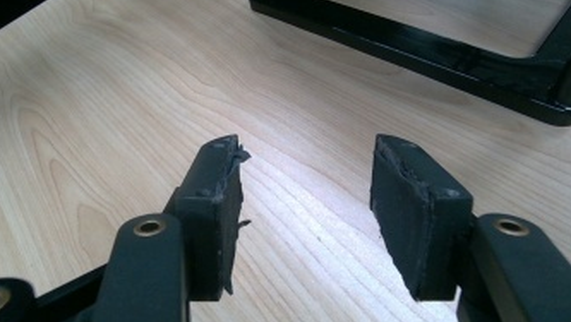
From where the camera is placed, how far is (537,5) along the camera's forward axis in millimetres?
266

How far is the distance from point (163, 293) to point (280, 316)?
147 millimetres

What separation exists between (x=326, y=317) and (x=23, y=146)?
280 mm

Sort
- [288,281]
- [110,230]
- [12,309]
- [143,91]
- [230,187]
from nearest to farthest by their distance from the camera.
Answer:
[12,309]
[230,187]
[288,281]
[110,230]
[143,91]

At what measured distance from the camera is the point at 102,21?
1.266 feet

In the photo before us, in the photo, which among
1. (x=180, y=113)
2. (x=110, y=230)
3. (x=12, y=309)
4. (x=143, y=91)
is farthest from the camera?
(x=143, y=91)

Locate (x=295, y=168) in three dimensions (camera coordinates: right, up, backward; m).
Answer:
(0.006, -0.005, -0.235)

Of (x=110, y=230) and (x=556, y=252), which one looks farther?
(x=110, y=230)

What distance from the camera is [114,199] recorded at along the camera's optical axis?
253 millimetres

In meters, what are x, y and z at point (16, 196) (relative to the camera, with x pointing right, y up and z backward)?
(-0.202, -0.026, -0.274)

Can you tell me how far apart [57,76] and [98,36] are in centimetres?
5.8

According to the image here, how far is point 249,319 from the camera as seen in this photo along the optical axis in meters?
0.192

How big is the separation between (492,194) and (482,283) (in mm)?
152

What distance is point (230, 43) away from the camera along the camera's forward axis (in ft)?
1.042

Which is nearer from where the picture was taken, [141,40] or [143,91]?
[143,91]

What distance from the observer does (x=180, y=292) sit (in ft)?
0.184

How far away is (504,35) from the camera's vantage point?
258 mm

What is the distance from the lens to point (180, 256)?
63mm

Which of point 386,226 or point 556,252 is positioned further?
point 386,226

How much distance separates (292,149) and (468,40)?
0.149 meters

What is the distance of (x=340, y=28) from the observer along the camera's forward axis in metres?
0.282

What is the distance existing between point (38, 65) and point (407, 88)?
0.355m

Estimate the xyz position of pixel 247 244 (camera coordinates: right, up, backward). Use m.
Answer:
(-0.022, -0.047, -0.215)
